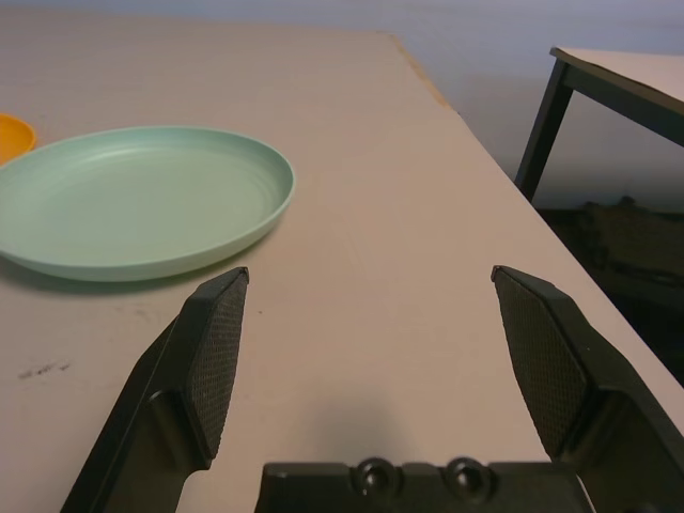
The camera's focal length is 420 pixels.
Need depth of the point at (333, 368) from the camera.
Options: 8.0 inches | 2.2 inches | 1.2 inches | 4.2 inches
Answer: 8.0 inches
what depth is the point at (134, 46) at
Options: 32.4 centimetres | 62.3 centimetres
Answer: 62.3 centimetres
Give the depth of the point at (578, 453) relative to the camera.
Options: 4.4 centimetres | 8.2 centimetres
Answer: 8.2 centimetres
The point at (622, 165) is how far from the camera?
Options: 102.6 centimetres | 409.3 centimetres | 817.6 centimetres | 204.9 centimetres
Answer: 102.6 centimetres
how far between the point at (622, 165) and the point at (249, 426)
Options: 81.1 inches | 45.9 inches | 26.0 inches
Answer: 45.9 inches
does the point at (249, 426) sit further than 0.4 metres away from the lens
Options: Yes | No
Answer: No
